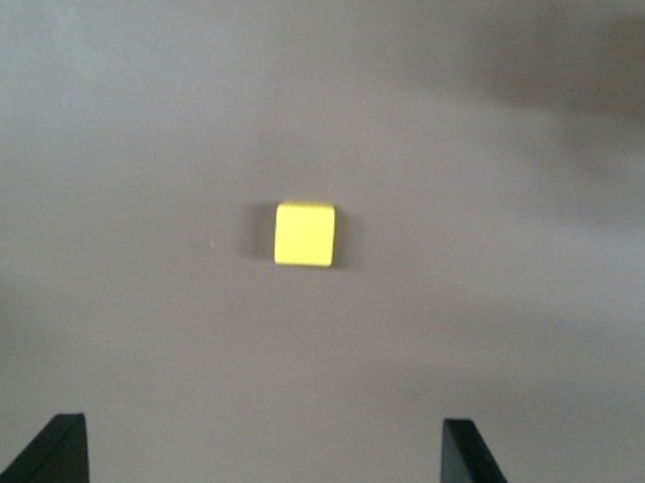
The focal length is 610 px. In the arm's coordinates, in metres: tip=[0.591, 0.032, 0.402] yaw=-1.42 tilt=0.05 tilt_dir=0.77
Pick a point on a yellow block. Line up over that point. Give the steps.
Yellow block: at (303, 225)
Spot straight below the gripper: (305, 251)
Offset right in the picture ≈ -0.002 m
Offset up in the picture ≈ 0.023 m
Picture right, in the arm's axes = (cos(yaw), sin(yaw)) = (cos(-1.42), sin(-1.42)) = (0.150, -0.989)
Picture up, in the arm's axes = (-sin(yaw), cos(yaw)) = (0.989, 0.150)
Move = offset right * picture right + offset up * picture up = -0.002 * (0.150, -0.989) + 0.023 * (0.989, 0.150) = (0.022, 0.005) m
New position = tip + move = (0.591, 0.032) + (0.022, 0.005) = (0.613, 0.037) m
Length of the move = sqrt(0.022^2 + 0.005^2) = 0.023 m
Lined up already (within 0.02 m)? 0.023 >= 0.02, so no
